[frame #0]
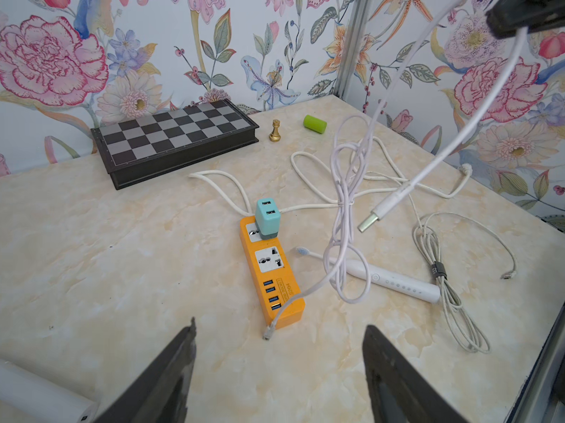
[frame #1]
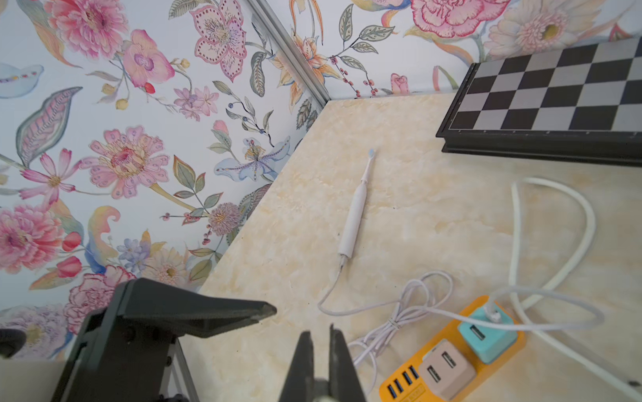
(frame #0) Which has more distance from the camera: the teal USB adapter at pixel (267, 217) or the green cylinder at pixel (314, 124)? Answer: green cylinder
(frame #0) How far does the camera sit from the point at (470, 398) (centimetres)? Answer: 28.2
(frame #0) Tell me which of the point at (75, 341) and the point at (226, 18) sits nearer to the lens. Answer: point at (75, 341)
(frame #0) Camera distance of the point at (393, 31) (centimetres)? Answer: 66.6
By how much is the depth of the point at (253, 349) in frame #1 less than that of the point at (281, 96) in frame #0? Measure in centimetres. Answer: 26.6
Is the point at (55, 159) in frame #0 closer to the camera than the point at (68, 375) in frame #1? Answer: no
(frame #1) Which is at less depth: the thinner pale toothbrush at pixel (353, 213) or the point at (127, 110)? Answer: thinner pale toothbrush at pixel (353, 213)
